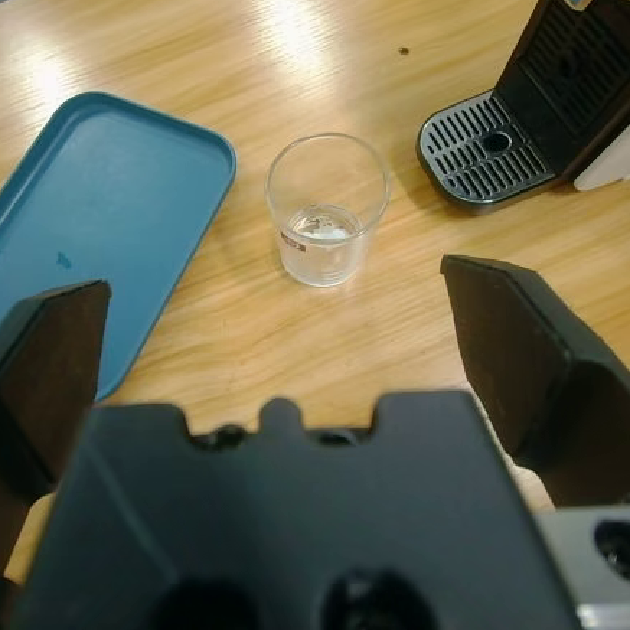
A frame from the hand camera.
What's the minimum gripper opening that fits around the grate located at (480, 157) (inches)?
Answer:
2.8 in
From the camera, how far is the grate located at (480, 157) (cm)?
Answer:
30.7 cm
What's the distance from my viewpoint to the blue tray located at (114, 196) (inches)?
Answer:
13.7 in
